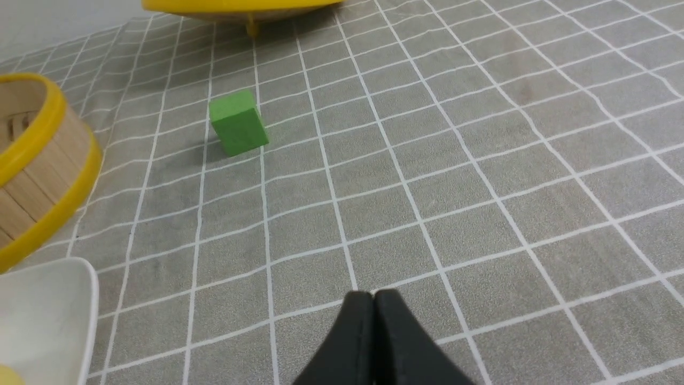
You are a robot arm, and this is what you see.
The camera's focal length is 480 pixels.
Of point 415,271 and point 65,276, point 415,271 is lower.
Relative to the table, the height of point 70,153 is 3.1 centimeters.
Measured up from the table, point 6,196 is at 4.4 centimeters.
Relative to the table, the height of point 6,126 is 2.8 centimeters.
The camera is 21.7 centimeters above the table.
